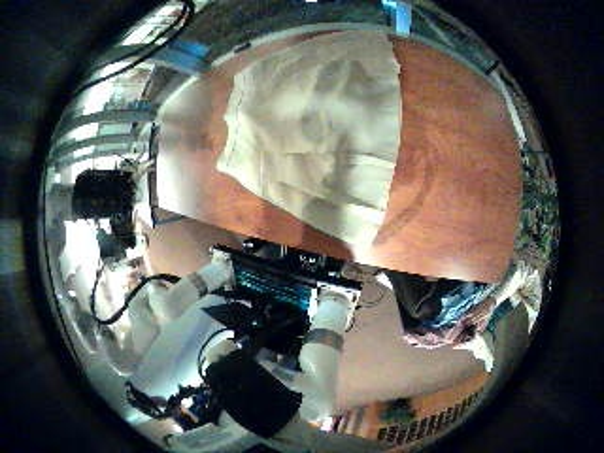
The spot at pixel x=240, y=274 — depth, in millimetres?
around 516 mm
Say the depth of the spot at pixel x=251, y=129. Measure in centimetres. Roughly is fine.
around 28 cm
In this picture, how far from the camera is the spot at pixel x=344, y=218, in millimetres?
around 279 mm
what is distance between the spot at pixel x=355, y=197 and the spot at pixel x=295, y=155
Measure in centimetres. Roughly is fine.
around 14 cm
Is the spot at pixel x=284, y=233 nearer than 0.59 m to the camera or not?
yes
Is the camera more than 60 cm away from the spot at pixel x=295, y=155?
no
